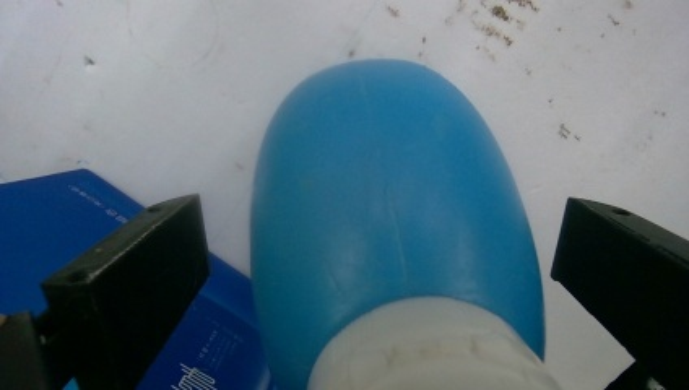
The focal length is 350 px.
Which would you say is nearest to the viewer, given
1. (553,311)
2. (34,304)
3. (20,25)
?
(34,304)

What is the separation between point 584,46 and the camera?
0.666ft

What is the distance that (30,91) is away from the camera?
0.203 meters

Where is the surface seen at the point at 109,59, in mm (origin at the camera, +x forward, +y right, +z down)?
(200, -134, -78)

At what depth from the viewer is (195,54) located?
20.0 centimetres

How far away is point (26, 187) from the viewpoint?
169 millimetres

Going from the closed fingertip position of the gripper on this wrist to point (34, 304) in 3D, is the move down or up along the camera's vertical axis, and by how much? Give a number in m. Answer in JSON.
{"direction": "down", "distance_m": 0.031}

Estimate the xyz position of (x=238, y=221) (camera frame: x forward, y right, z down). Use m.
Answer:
(0.224, -0.068, 0.017)

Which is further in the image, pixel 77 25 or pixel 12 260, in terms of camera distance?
pixel 77 25

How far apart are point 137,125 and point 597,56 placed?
0.274 metres

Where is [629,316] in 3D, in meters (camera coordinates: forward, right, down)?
(0.071, 0.058, 0.025)

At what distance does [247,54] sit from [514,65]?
15.4 cm

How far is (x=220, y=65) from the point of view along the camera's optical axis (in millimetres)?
202

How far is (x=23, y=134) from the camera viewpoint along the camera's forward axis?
0.684 feet

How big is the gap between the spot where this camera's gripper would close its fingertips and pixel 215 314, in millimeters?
115

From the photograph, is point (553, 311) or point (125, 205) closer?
point (125, 205)

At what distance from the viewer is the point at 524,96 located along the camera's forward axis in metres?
0.209

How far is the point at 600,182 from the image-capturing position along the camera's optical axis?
0.729 feet

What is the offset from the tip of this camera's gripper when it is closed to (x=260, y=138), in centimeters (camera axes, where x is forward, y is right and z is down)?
(9.8, -6.0, -4.1)

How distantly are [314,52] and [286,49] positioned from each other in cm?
1.6

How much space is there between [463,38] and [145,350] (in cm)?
20.8

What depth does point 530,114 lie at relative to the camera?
8.33 inches

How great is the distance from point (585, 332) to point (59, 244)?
31.9 cm

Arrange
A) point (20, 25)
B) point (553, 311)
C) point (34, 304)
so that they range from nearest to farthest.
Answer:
point (34, 304) < point (20, 25) < point (553, 311)

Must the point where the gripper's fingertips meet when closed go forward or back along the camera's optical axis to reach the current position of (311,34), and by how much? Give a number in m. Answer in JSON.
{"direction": "forward", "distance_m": 0.085}

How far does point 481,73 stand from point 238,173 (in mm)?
157
